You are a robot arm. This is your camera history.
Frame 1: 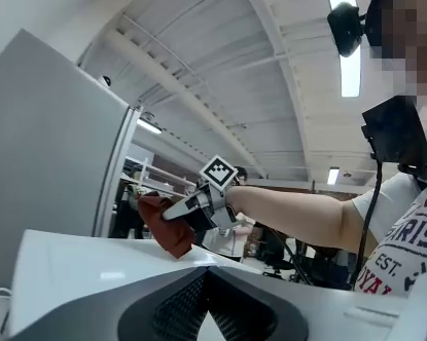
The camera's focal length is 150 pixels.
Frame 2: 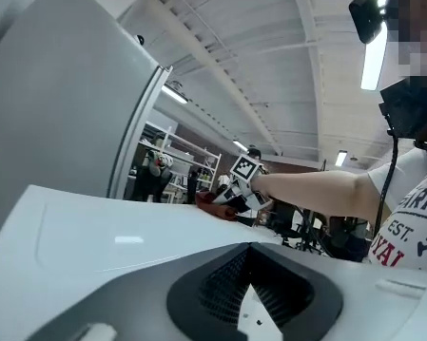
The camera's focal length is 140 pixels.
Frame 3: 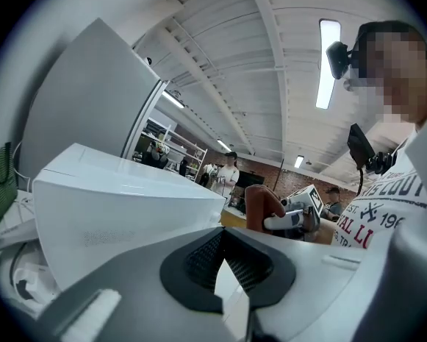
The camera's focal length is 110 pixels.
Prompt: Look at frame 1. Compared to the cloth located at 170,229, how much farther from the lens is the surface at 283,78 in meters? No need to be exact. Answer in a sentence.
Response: My estimate is 1.6m.

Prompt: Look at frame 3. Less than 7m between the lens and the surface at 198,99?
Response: Yes.

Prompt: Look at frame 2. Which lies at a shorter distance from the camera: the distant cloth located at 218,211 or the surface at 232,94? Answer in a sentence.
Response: The distant cloth located at 218,211 is closer to the camera.

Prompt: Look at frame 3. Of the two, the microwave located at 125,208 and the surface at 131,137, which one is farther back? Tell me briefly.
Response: The surface at 131,137, I'd say.

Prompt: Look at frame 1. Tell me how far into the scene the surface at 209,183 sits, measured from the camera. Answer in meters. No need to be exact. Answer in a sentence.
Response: It's about 0.3m away.

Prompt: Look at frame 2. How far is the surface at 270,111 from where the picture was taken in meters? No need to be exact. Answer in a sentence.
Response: I'd estimate 2.9m.

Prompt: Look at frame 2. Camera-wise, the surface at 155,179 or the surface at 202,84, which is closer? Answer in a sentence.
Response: The surface at 155,179 is closest.

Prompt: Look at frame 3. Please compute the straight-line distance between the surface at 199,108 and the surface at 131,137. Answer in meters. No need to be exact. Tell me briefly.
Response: Close to 3.4m.

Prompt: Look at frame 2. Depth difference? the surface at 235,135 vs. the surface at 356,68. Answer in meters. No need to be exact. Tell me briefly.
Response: Around 3.5m, I think.

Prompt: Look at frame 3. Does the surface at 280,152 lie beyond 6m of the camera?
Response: No.

